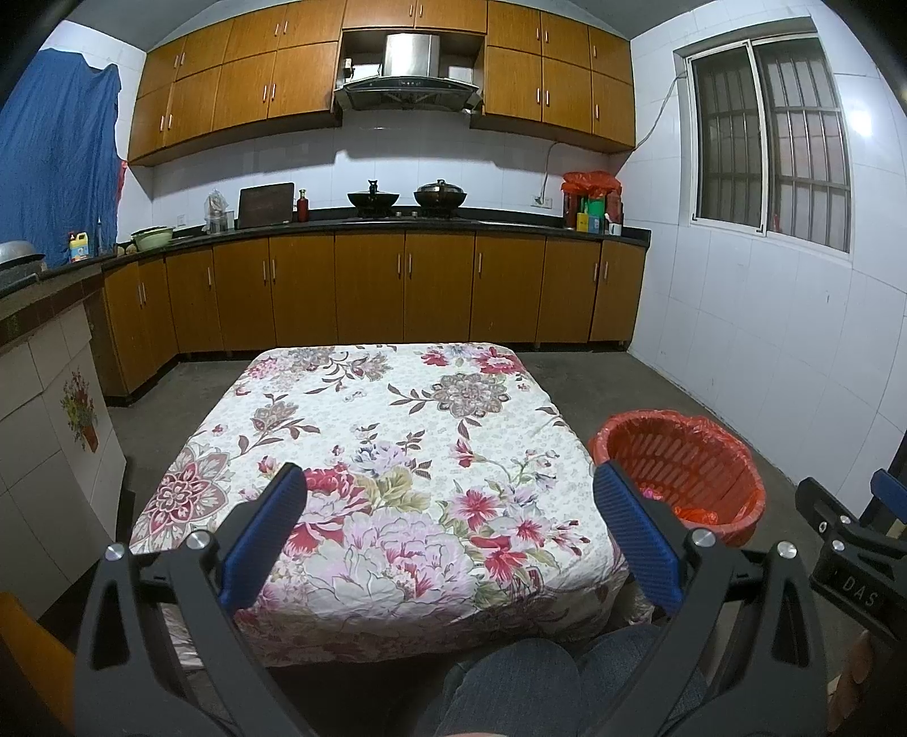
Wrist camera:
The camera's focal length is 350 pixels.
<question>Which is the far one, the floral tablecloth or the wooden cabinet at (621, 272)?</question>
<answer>wooden cabinet</answer>
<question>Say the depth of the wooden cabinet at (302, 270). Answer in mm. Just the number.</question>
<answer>1717</answer>
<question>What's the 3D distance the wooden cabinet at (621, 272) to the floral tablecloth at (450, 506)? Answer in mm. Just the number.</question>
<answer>2126</answer>
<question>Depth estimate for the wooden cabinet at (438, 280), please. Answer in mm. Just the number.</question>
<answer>1869</answer>
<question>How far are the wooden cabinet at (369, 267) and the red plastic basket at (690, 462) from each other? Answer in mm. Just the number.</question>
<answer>1705</answer>
